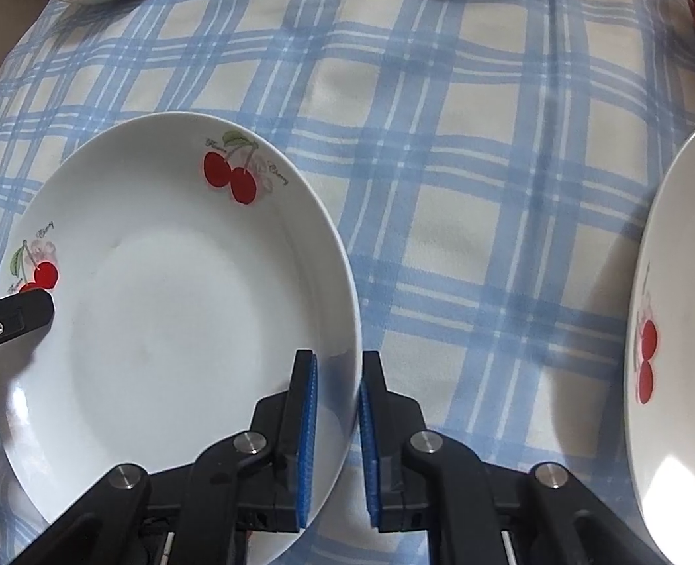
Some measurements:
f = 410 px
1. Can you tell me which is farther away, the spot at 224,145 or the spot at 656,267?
spot at 224,145
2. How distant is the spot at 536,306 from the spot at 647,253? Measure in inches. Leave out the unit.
1.7
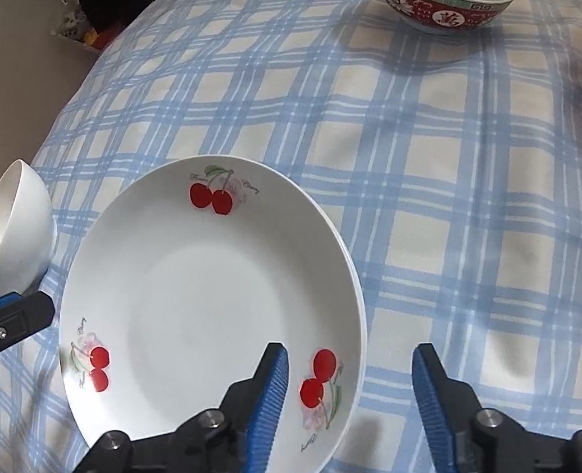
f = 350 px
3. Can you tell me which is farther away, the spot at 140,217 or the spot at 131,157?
spot at 131,157
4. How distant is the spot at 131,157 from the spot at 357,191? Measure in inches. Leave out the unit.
7.2
